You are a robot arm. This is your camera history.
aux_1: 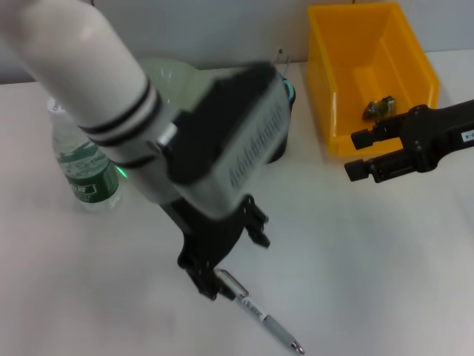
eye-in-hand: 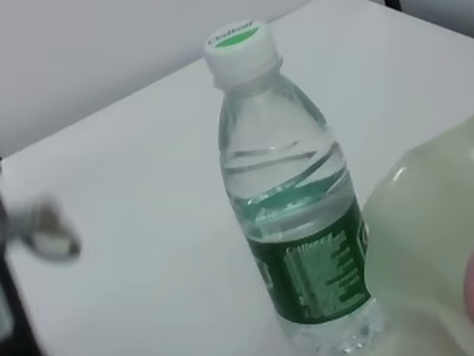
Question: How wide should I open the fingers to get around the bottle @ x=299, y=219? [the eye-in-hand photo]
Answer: Close to 5.8 centimeters.

